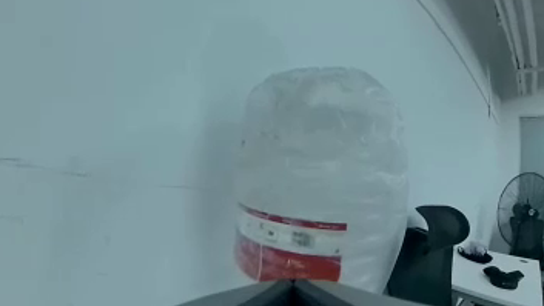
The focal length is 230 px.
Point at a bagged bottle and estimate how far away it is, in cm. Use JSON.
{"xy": [322, 156], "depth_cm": 24.8}
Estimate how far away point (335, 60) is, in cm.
57.5
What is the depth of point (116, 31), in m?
0.294
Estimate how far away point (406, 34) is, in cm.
81.8
